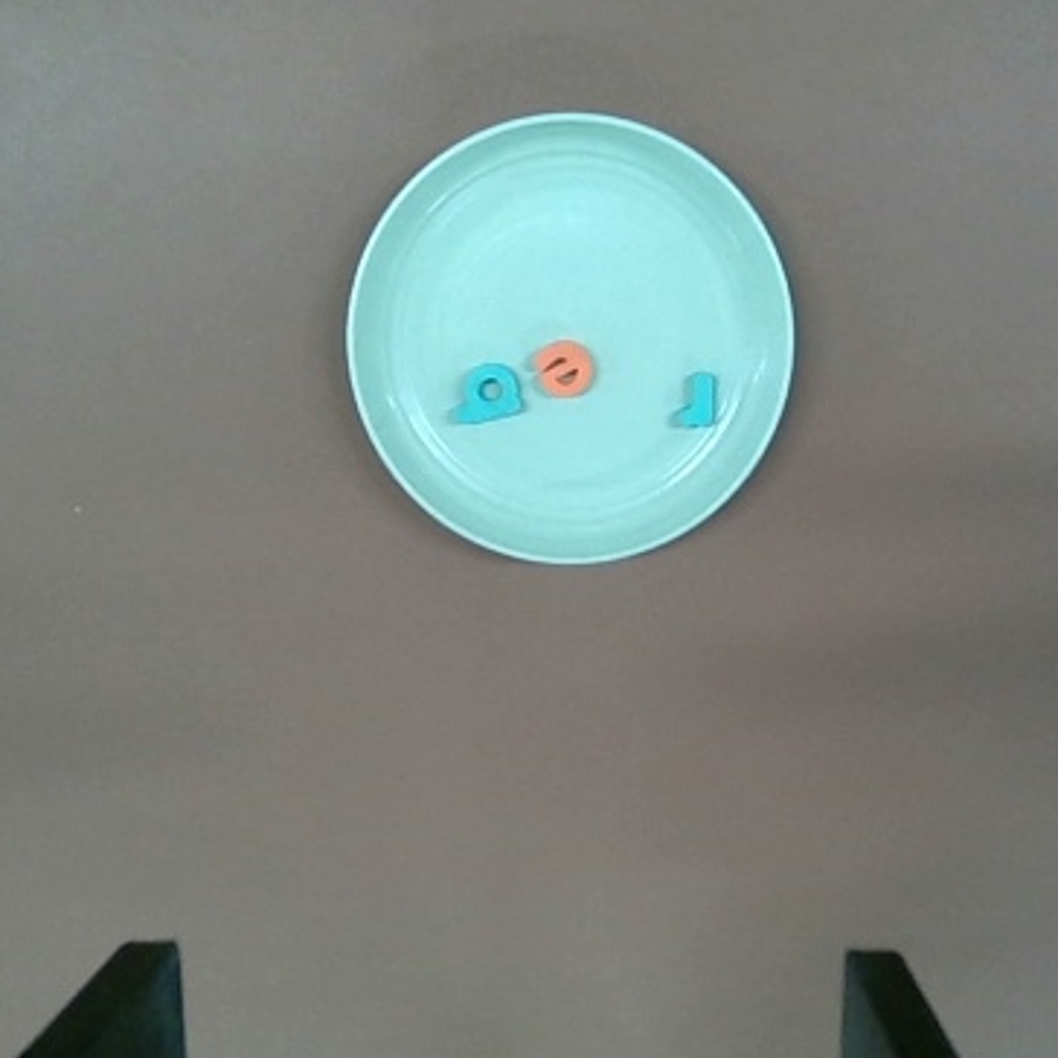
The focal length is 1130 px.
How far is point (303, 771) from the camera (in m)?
0.583
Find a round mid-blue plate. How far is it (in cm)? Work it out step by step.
Location: (562, 228)
Edge pixels: (569, 114), (569, 562)
Span in the image = 562 - 114 = 448 px
Actual span ≈ 19.7 cm
Depth = focal length * actual span / span in the image = 1130 * 19.7 / 448 = 49.7 cm
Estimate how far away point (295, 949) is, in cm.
61.5
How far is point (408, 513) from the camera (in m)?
0.544
